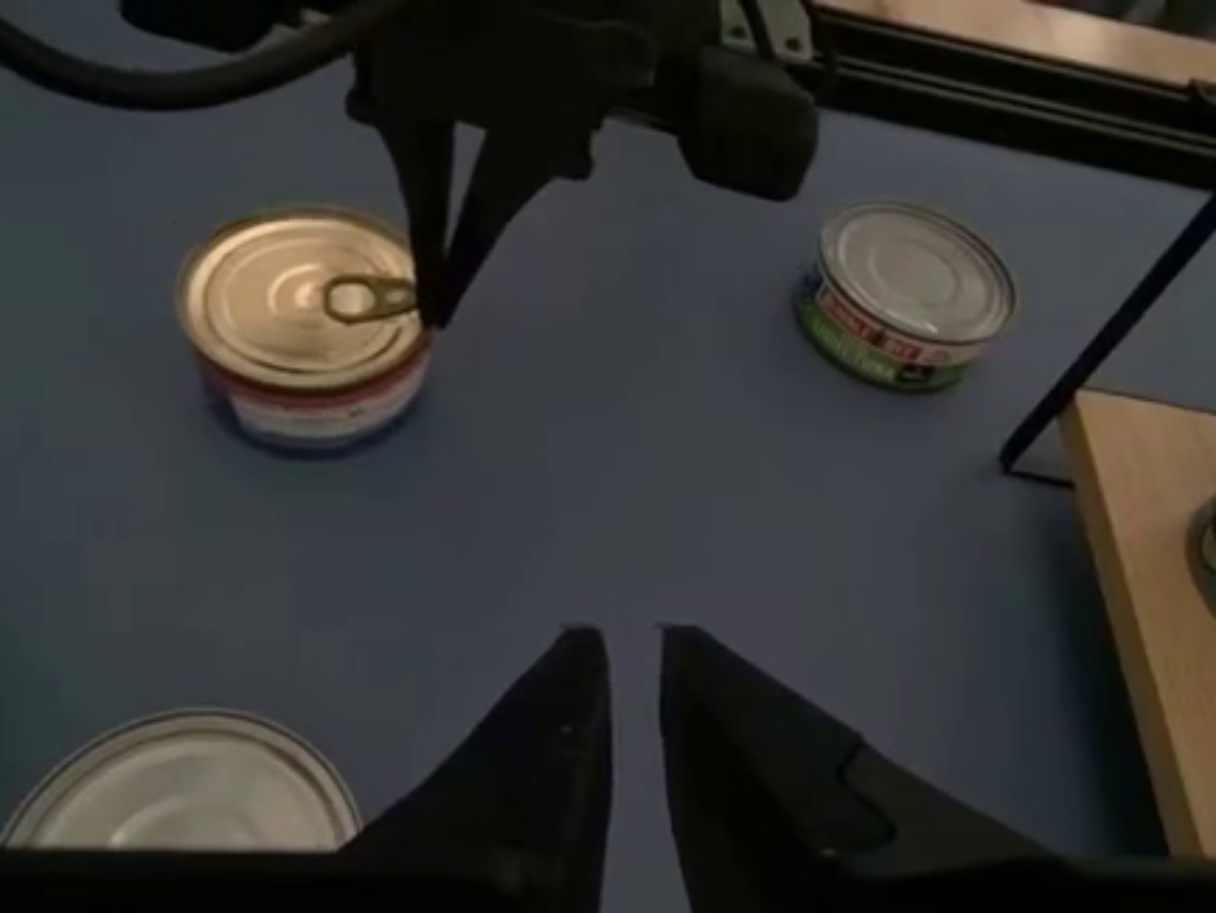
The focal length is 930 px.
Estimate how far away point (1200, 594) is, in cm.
28.8
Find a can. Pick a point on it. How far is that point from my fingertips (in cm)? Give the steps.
Where the fingertips would meet: at (631, 669), depth ≈ 10.9 cm
Can: at (908, 290), depth ≈ 37.0 cm
Forward = object depth - fingertip depth = 37.0 - 10.9 = 26.1 cm
Right of the fingertips ≈ 13.7 cm
Down from the fingertips ≈ -10.8 cm
Distance = √(forward² + right² + down²) = √(26.1² + 13.7² + (-10.8)²) = 31.4 cm
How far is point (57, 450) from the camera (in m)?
0.310
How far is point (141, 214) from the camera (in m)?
0.380
